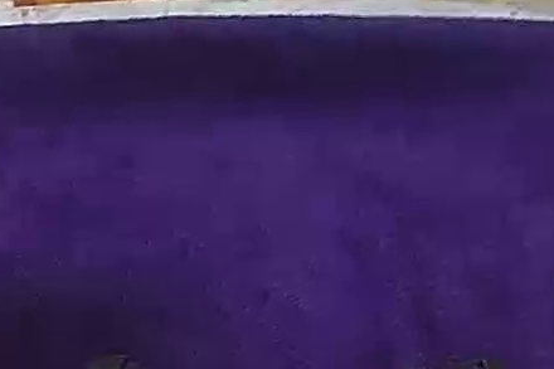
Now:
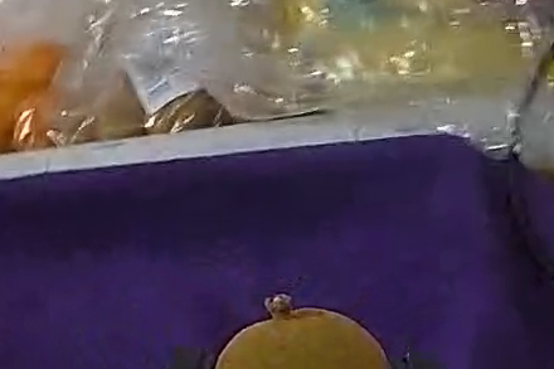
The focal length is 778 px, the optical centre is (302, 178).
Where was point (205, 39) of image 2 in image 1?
out of view
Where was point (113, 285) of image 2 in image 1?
[234, 147]
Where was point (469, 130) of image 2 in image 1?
out of view
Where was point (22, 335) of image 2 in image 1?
[122, 193]
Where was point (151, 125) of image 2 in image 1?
out of view
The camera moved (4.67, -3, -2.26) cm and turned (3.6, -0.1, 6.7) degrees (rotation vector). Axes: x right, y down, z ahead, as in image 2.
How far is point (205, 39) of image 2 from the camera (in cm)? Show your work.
In image 1: out of view, so can't triangulate
Estimated depth ≈ 30.5 cm
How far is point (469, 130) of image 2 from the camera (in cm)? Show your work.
In image 1: out of view, so can't triangulate
Estimated depth ≈ 25.3 cm
